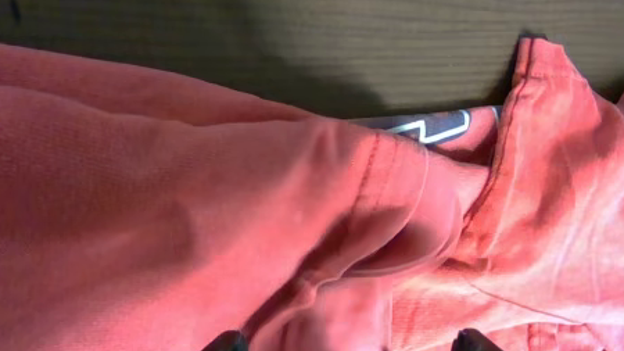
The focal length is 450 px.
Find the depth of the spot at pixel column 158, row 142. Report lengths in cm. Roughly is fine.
12 cm

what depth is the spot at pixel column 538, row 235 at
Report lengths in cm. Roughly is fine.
19 cm

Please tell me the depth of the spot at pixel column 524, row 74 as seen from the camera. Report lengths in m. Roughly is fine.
0.20 m

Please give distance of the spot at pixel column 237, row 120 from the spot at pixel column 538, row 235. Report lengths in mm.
138 mm

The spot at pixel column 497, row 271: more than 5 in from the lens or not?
yes

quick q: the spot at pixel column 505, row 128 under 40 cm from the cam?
yes

